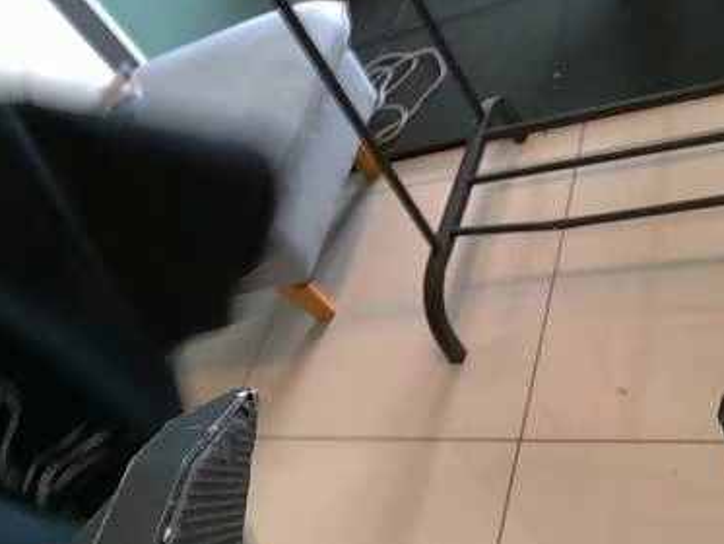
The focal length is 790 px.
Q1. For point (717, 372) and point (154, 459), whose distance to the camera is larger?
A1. Point (717, 372).

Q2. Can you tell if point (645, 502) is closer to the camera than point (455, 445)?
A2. Yes.

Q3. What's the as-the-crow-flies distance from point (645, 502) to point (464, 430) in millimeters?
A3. Approx. 261 millimetres.

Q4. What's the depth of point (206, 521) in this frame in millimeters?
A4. Approx. 86 millimetres.

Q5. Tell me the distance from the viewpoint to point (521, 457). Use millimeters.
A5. Approx. 987 millimetres.

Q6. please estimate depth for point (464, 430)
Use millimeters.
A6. Approx. 1048 millimetres.

